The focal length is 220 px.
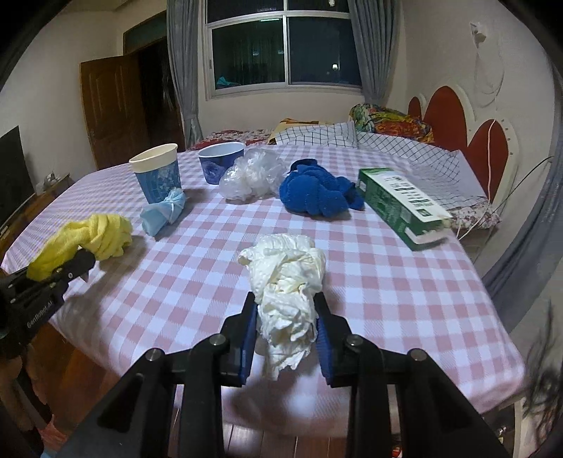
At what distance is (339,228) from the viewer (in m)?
0.224

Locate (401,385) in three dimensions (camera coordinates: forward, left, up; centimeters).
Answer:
(5.7, -4.3, -5.2)

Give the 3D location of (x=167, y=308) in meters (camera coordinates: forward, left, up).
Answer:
(0.149, 0.094, -0.053)

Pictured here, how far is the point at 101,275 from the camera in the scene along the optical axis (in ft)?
0.573

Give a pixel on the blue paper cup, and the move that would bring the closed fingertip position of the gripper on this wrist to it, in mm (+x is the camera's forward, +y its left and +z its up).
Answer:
(157, 176), offset (101, 162, 120)

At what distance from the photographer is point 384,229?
0.722 feet

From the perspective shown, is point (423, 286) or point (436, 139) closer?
point (423, 286)

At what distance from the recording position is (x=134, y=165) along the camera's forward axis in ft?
0.717

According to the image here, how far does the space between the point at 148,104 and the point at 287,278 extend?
3.325 metres

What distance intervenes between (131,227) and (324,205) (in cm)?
21.4

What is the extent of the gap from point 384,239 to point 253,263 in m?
0.151

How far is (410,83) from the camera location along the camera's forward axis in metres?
1.388

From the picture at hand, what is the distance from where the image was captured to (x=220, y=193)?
274 millimetres

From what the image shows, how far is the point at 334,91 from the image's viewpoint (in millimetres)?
1750

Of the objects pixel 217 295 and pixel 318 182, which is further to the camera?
pixel 318 182

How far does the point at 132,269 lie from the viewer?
18.3 cm

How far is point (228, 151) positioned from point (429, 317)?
36.5 cm

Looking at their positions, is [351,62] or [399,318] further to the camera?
[351,62]
